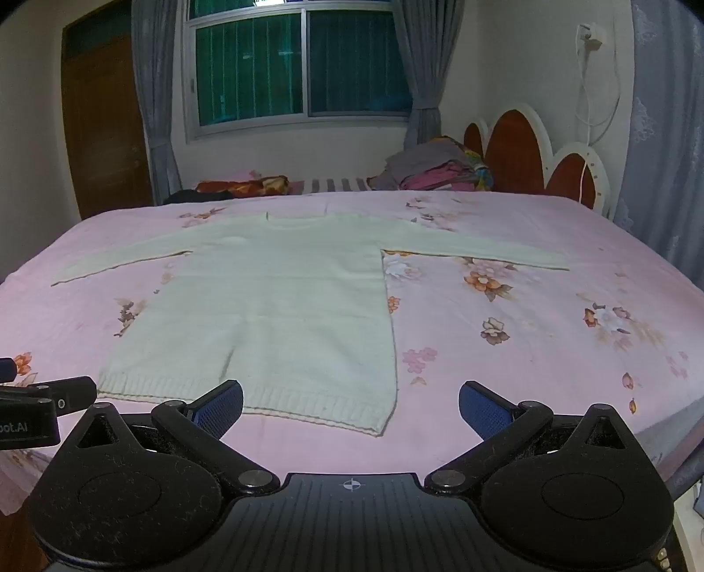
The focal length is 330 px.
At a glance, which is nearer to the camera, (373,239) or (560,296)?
(560,296)

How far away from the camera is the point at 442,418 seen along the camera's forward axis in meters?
0.28

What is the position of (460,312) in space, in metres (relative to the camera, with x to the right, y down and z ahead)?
(0.141, 0.010, 0.413)

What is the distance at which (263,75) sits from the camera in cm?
180.0

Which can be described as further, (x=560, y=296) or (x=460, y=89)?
(x=460, y=89)

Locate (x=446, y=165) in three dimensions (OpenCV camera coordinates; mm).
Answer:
(502, -744, 1598)

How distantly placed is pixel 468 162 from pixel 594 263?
126.3 centimetres

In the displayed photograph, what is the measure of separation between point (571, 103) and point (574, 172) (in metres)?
0.34

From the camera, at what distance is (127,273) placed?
50.2cm

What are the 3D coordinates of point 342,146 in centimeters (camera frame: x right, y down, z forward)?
(-7.3, -109.3, 208.9)

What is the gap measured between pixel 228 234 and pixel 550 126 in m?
1.46

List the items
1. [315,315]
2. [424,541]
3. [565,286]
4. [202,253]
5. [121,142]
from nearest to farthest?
[424,541] < [315,315] < [565,286] < [202,253] < [121,142]

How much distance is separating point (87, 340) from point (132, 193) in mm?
2304

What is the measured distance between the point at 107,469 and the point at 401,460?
236mm

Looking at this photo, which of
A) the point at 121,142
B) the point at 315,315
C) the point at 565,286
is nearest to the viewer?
the point at 315,315

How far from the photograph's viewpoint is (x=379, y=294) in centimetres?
45.1

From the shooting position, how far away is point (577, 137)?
100.3cm

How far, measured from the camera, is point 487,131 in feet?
5.59

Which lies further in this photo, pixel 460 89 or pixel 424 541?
pixel 460 89

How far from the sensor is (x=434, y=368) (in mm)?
331

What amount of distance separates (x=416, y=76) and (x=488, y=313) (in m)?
2.04

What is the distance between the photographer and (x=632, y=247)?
613 mm

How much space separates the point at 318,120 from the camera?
78.23 inches
